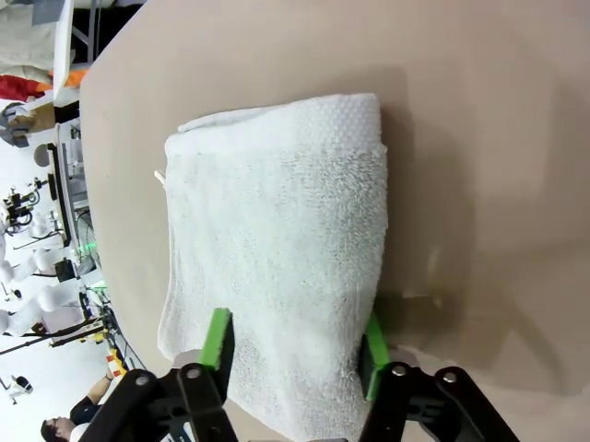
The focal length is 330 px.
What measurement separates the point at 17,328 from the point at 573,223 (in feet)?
6.252

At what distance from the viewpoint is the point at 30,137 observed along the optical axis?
269.2 cm

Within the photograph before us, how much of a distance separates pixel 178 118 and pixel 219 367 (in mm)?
197

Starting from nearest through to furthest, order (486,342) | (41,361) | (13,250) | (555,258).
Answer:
1. (555,258)
2. (486,342)
3. (41,361)
4. (13,250)

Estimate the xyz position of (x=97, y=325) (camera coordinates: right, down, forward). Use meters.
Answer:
(-1.261, 0.610, 1.794)

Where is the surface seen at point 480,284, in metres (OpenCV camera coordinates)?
(0.067, 0.020, 0.109)

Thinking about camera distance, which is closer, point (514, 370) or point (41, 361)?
point (514, 370)

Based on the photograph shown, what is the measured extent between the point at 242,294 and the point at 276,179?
0.077 meters

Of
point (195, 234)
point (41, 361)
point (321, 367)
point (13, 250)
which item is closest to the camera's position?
point (321, 367)

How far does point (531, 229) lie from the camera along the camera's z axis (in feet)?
0.299

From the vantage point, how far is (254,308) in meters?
0.183

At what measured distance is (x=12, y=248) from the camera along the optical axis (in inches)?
98.75

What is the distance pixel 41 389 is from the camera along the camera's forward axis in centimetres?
226.6

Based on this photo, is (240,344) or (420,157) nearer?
(420,157)

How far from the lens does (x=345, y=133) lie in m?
0.117

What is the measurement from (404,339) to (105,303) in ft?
5.706

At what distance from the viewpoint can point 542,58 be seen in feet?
0.240

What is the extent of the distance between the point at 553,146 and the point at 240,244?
0.504 ft

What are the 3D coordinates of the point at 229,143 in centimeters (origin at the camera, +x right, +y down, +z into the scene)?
(-3.6, -4.6, 17.1)

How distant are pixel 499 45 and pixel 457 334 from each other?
4.27 inches

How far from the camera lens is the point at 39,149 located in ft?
8.677

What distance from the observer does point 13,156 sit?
258.6cm

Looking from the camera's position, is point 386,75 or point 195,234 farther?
point 195,234
